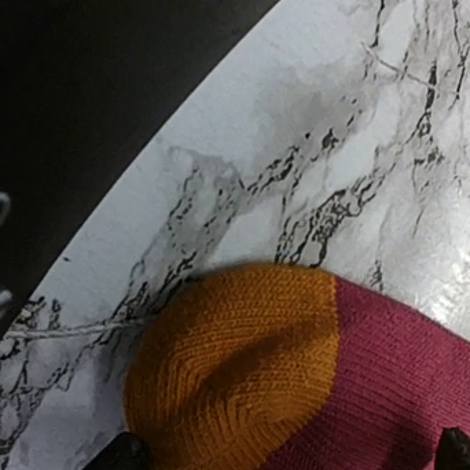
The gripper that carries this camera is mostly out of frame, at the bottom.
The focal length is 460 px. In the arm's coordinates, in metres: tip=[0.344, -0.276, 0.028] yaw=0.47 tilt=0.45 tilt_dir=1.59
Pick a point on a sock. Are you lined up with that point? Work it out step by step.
Sock: at (294, 396)
Going straight down, the gripper lands at: (288, 452)
Offset right in the image ≈ 0.001 m
Offset up in the image ≈ 0.014 m
Image right, in the arm's axes = (cos(yaw), sin(yaw)) = (cos(0.47), sin(0.47)) = (0.892, 0.453)
Image up, in the arm's axes = (-sin(yaw), cos(yaw)) = (-0.453, 0.892)
Move = offset right · image right + offset up · image up = 0.001 · (0.892, 0.453) + 0.014 · (-0.453, 0.892) = (-0.005, 0.013) m
Target = tip + move = (0.344, -0.276) + (-0.005, 0.013) = (0.339, -0.263) m
Length of the move = √((-0.005)² + 0.013²) = 0.014 m
Lined up (within 0.02 m)? 0.014 < 0.02, so yes
